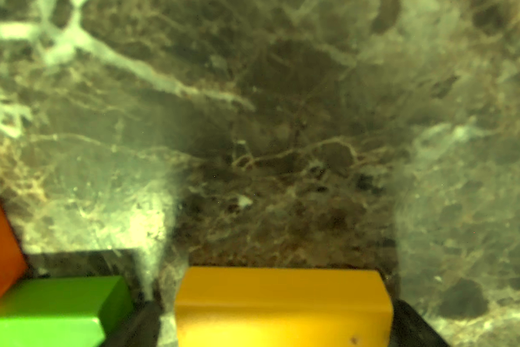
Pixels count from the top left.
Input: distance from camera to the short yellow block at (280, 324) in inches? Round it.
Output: 3 inches
